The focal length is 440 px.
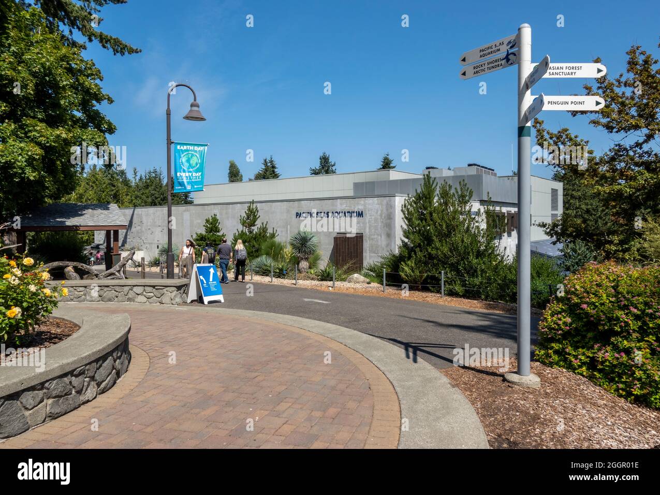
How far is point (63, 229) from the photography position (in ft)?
64.3

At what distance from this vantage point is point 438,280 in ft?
53.1

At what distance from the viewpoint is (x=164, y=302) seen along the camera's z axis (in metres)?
12.4

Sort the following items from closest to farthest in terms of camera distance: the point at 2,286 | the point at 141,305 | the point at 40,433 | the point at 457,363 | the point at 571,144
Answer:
the point at 40,433 → the point at 2,286 → the point at 457,363 → the point at 141,305 → the point at 571,144

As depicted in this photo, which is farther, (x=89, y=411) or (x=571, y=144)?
(x=571, y=144)

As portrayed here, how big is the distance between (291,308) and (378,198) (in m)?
10.2

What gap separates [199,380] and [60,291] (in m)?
2.43

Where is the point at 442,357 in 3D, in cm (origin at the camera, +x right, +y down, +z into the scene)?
(185, 181, 720)

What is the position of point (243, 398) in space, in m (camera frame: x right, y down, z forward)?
(-1.04, 1.81, 5.25)

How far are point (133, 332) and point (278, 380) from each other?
4.33 meters

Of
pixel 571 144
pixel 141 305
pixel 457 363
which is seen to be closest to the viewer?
pixel 457 363

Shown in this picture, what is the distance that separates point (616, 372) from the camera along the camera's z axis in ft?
17.9

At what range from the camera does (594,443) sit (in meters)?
4.12

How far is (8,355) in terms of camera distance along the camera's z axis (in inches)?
208

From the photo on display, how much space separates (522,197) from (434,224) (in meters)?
10.8

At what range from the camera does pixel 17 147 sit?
1510 cm

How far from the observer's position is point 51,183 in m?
18.8

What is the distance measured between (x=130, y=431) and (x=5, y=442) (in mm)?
1074

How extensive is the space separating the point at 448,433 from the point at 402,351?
325 centimetres

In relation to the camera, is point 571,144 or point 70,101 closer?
point 571,144

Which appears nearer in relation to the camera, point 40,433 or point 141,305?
point 40,433

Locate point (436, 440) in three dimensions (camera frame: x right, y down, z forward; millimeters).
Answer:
(1011, 1839, 4168)

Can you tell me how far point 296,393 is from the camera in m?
5.42
